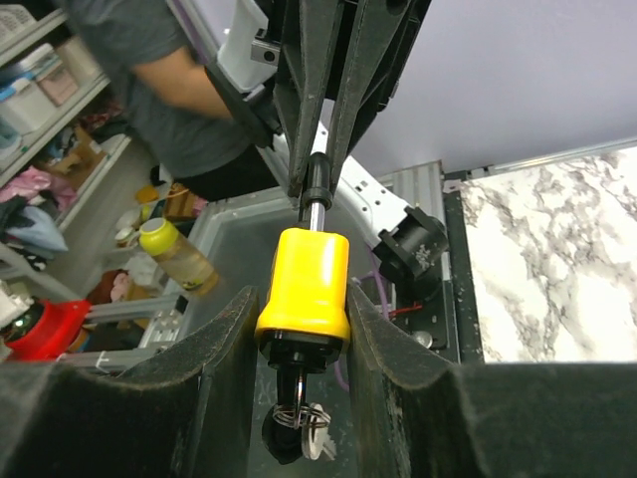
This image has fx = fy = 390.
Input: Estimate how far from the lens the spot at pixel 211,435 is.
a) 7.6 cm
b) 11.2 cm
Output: a
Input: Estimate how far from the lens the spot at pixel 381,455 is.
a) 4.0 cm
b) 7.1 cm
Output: b
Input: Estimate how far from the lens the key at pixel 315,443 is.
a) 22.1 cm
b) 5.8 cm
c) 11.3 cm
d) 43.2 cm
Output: c
